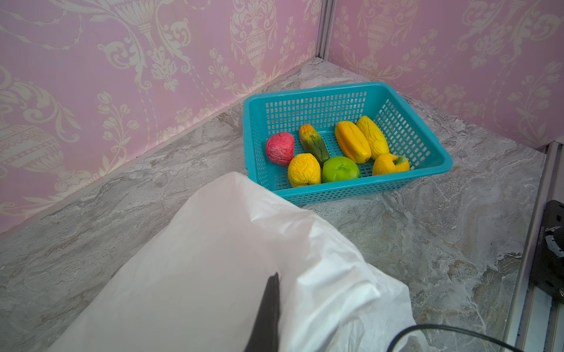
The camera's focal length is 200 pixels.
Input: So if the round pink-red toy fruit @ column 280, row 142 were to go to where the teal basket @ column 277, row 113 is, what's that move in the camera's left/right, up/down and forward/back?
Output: left 0.9 centimetres / up 7.5 centimetres / forward 5.7 centimetres
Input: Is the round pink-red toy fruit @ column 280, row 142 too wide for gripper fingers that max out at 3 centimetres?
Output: yes
